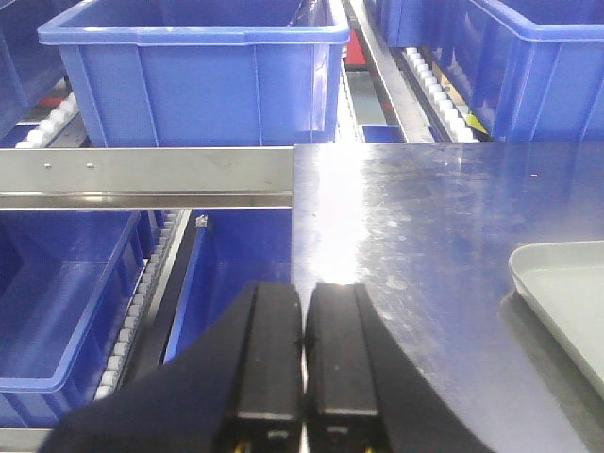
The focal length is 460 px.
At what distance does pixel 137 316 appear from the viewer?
3.493 ft

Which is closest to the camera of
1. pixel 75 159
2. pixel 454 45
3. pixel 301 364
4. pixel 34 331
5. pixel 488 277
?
pixel 301 364

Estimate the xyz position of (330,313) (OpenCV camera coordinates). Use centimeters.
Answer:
(0.8, 2.5, 10.4)

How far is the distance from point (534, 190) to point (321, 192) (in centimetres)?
21.3

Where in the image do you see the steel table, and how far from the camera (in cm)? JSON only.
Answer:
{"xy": [444, 217], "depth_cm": 42.2}

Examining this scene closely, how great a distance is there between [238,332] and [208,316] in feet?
3.164

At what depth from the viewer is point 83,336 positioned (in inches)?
32.78

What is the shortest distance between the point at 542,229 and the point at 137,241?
3.019 ft

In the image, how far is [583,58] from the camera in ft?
1.777

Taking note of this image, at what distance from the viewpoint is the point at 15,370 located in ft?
2.990

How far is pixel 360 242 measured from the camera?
1.270 ft

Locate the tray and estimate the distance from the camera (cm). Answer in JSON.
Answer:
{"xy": [566, 293], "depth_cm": 32.4}

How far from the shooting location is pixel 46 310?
3.436ft

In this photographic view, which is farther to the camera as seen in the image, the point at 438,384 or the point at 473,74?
the point at 473,74

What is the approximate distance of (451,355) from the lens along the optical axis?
0.282 m

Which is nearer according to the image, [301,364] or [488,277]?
[301,364]

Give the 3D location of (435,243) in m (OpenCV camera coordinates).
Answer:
(0.115, 0.033, 0.384)

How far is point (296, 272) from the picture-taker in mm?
356

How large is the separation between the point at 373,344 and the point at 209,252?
3.339ft
